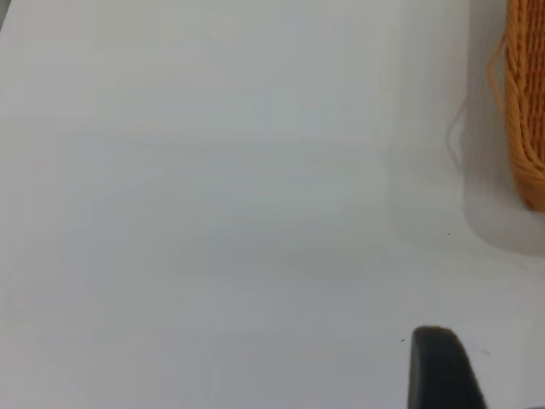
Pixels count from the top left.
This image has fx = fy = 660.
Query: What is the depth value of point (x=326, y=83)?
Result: 57.9 cm
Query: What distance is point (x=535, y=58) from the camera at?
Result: 59.1 cm
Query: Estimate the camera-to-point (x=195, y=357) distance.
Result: 46.8 cm
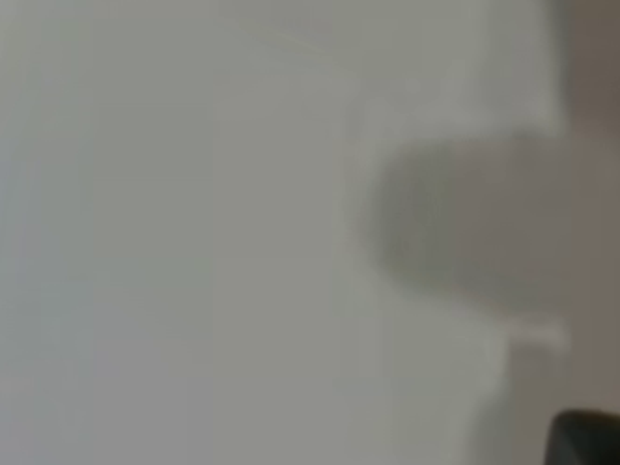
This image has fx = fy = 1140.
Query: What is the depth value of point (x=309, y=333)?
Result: 21.5 cm
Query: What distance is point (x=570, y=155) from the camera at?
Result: 20.9 cm
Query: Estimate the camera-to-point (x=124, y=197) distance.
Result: 22.4 cm
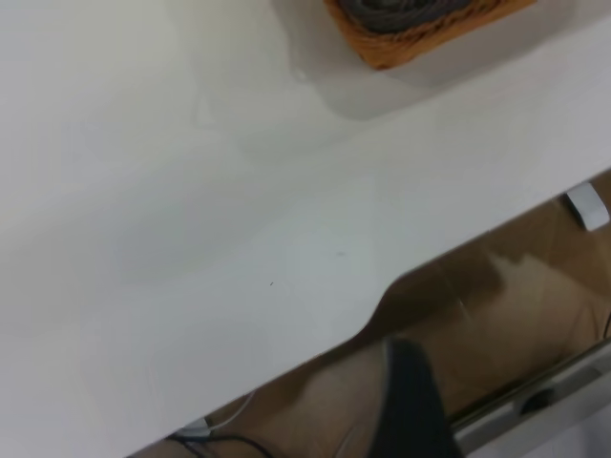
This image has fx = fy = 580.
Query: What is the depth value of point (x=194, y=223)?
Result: 46.5 cm
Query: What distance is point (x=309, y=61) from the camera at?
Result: 50.4 cm
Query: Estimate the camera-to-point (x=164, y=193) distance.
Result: 47.1 cm
